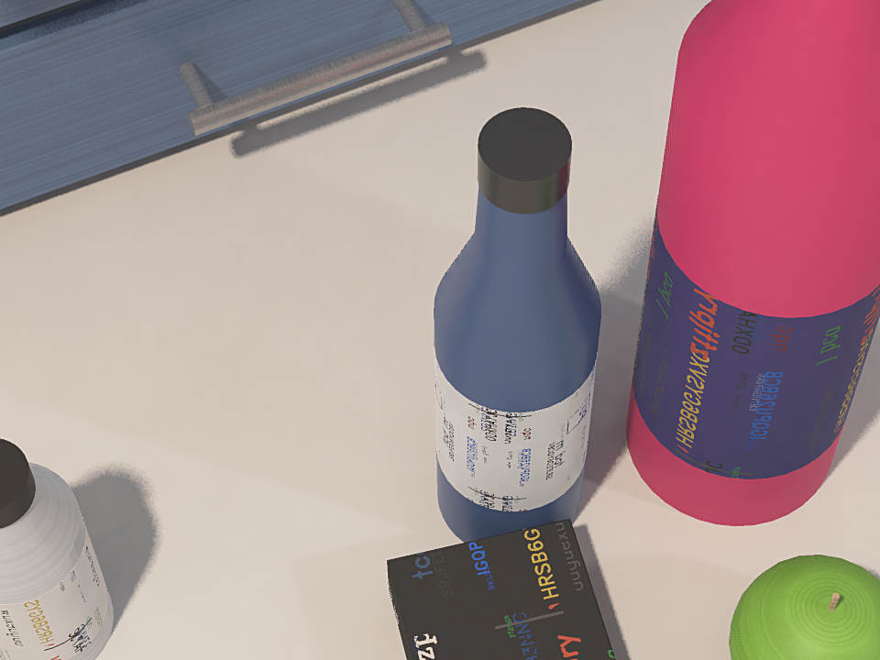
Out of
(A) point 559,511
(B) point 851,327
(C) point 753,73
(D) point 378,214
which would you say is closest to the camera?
(C) point 753,73

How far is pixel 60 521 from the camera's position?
2.289 ft

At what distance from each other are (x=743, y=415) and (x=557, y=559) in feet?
0.312

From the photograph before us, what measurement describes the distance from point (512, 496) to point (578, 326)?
0.100 meters

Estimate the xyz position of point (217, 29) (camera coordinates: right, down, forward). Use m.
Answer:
(-0.097, -0.131, 0.846)

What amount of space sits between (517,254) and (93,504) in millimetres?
257

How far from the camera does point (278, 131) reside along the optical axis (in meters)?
0.915

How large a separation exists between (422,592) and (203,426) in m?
0.134

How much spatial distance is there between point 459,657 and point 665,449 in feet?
0.390

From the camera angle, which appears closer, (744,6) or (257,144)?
(744,6)

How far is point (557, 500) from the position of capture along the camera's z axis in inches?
30.04

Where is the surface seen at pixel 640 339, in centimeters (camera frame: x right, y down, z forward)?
(7.8, 0.4, 75.8)

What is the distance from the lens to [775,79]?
1.947 ft

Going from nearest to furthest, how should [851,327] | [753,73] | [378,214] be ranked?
1. [753,73]
2. [851,327]
3. [378,214]

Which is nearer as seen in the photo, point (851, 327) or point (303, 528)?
point (851, 327)

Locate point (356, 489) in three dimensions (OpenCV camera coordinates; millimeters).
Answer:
(-35, 67, 809)

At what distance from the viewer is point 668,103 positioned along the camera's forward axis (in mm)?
922

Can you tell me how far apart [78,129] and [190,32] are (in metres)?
0.068

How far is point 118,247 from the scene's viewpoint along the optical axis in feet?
2.882

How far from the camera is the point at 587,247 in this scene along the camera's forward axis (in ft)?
2.875

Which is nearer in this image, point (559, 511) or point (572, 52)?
point (559, 511)

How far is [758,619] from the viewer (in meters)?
0.718

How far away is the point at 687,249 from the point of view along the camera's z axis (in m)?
0.667
